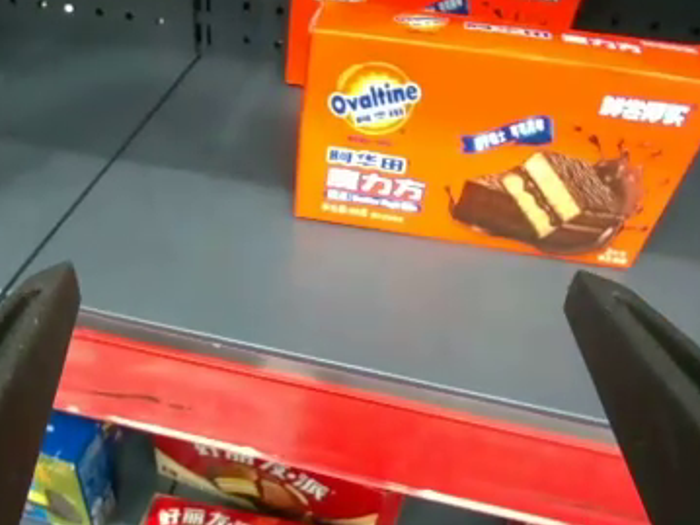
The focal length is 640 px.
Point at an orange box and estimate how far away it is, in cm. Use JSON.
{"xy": [504, 137], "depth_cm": 27.6}
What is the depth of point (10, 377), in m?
0.090
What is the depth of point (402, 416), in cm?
25.1
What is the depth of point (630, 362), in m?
0.100
